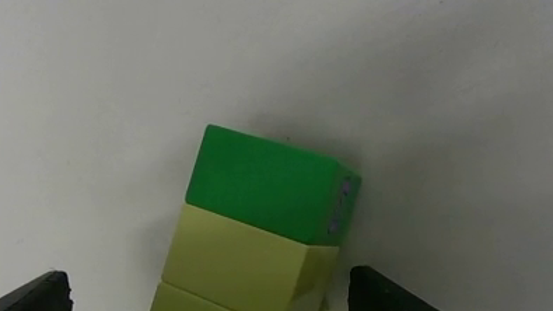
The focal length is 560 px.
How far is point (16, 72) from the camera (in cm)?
19.6
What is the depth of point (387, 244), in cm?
14.8
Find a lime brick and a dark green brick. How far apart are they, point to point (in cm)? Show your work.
Lime brick: pixel (270, 278), depth ≈ 12.0 cm
Dark green brick: pixel (283, 189), depth ≈ 12.0 cm
Difference in the image plane ≈ 1.9 cm
Depth difference = 12.0 - 12.0 = 0.0 cm
Distance = √(difference in the image plane² + depth difference²) = √(1.9² + 0.0²) = 1.9 cm
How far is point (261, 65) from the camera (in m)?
0.15
